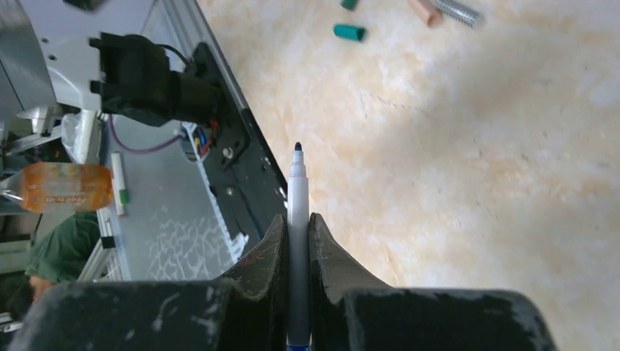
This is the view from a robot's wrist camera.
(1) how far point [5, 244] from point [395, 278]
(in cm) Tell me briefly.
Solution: 386 cm
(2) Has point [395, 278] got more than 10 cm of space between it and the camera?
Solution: Yes.
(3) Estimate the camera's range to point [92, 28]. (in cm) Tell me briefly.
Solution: Looks like 58 cm.
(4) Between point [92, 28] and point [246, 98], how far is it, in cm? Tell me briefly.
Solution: Straight line: 41 cm.
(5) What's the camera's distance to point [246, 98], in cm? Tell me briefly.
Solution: 41 cm, roughly.
